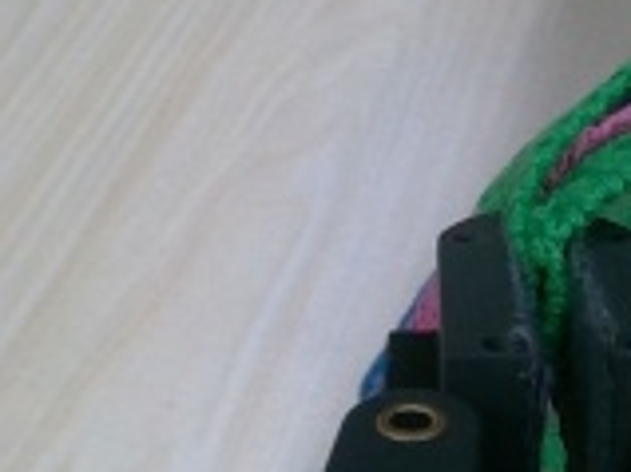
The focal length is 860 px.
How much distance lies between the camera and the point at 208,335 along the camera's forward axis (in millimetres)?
227

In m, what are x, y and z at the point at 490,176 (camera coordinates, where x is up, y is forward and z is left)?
(0.016, 0.228, -0.047)

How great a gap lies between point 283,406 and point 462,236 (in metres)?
0.119

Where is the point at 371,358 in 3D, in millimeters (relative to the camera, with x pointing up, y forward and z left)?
(-30, 212, -14)

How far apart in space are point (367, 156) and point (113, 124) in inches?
3.12

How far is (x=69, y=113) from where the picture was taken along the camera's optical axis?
10.75 inches

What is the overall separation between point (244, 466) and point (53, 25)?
16.2cm

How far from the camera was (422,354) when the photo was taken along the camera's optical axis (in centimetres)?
9.0

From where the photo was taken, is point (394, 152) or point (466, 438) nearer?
point (466, 438)

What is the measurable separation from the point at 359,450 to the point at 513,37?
19.9 cm

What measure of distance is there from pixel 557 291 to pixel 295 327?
12.6 cm

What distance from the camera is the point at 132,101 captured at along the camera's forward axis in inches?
10.60

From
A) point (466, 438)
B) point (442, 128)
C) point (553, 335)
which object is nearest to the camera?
point (466, 438)

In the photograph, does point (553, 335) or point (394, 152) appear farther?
point (394, 152)

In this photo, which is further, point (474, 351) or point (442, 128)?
point (442, 128)

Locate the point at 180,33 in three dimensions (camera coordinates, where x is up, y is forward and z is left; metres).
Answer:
(0.063, 0.277, 0.041)

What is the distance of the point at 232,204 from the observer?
0.799 ft

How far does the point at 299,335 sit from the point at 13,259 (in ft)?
0.285

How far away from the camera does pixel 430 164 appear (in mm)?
233

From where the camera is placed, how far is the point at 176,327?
23.1cm

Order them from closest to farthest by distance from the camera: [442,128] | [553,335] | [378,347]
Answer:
[553,335] → [378,347] → [442,128]

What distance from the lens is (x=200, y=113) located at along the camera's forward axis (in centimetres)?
26.1

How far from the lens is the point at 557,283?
4.02 inches
